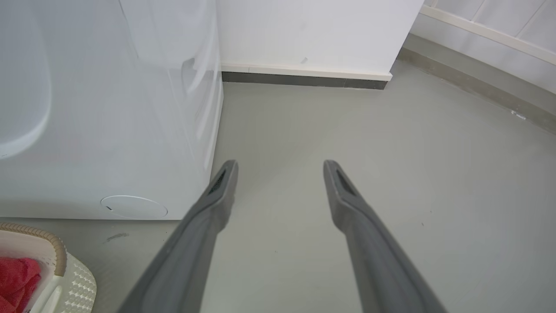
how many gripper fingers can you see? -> two
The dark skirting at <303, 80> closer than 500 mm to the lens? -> Nope.
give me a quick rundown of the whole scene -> Two grey gripper fingers point out over a plain grey floor. A white appliance that looks like a washing machine stands at the left, with part of a cream basket holding red fabric in the bottom-left corner. White walls run along the back and right.
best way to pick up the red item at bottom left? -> pinch a fold and lift gently
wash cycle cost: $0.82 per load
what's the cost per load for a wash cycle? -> It's $0.82 per load.
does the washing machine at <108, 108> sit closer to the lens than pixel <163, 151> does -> Yep.
